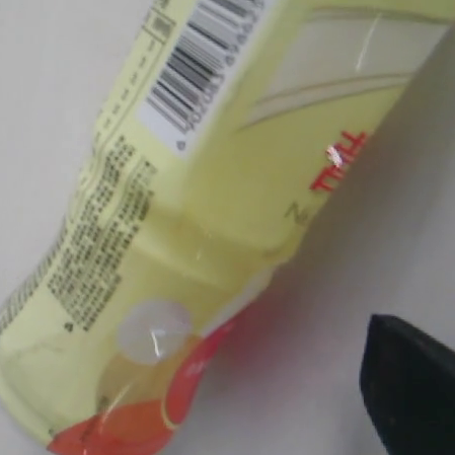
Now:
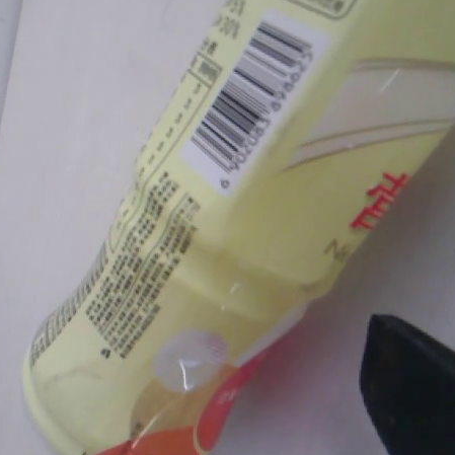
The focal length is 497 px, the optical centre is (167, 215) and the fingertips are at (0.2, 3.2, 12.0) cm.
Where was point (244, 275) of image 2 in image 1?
[205, 241]
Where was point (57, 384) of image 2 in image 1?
[20, 360]
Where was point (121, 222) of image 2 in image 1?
[79, 191]
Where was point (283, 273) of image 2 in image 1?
[244, 238]
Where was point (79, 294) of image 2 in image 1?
[40, 268]
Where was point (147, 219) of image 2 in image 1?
[104, 185]
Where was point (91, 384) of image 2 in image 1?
[55, 359]
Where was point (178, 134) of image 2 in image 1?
[134, 95]
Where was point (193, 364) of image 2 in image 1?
[159, 334]
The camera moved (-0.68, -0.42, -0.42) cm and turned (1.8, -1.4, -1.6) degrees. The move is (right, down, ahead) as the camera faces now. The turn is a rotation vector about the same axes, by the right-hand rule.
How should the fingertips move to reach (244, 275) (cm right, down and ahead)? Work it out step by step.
Match in image 1: (205, 241)
Lens distortion: small
Corrected for the turn = (205, 241) rotated by (-1.8, 1.4, 1.6) degrees = (216, 258)
Parallax in x = 216 - 244 = -28 px
Pixels from centre = 216 - 167 = 49 px
Depth = (focal length * move right - pixels from centre * move ahead) / parallax = (497 * (-0.68) - 49 * (-0.42)) / (-28) = (-337.96 - (-20.58)) / (-28) = -317.38 / (-28) = 11.3 cm
Right of the camera = (x - centre x) * depth / focal length = (244 - 167) * 11.3 / 497 = 1.8 cm
Down from the camera = (y - centre y) * depth / focal length = (275 - 215) * 11.3 / 497 = 1.4 cm
From the fingertips = (right, down, depth) - fingertips = (1.8, 1.4, 11.3) - (0.2, 3.2, 12.0) = (1.6, -1.8, -0.7) cm
Between the fingers? no
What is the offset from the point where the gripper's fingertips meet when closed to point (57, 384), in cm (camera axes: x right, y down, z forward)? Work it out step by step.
Match in image 1: (20, 360)
Lens distortion: small
Corrected for the turn = (20, 360) rotated by (-1.8, 1.4, 1.6) degrees = (28, 372)
Parallax in x = 28 - 57 = -29 px
Pixels from centre = 28 - 167 = -139 px
Depth = (focal length * move right - pixels from centre * move ahead) / parallax = (497 * (-0.68) - (-139) * (-0.42)) / (-29) = (-337.96 - 58.38) / (-29) = -396.34 / (-29) = 13.7 cm
Right of the camera = (x - centre x) * depth / focal length = (57 - 167) * 13.7 / 497 = -3.0 cm
Down from the camera = (y - centre y) * depth / focal length = (384 - 215) * 13.7 / 497 = 4.7 cm
From the fingertips = (right, down, depth) - fingertips = (-3.0, 4.7, 13.7) - (0.2, 3.2, 12.0) = (-3.2, 1.5, 1.7) cm
Between the fingers? no
